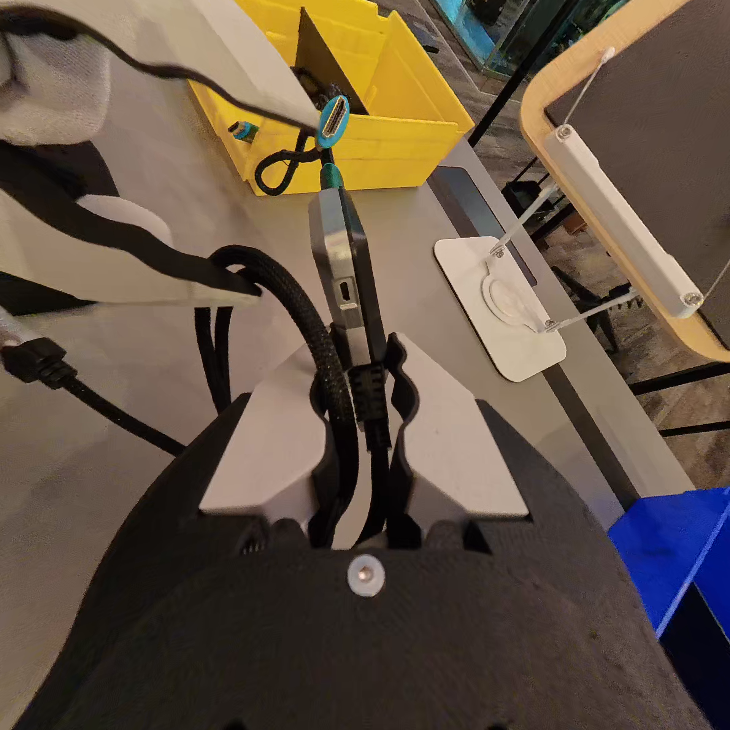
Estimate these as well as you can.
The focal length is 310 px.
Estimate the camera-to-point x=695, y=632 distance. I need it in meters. 0.266
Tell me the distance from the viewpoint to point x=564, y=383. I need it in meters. 0.441
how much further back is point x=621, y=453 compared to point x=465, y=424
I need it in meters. 0.352
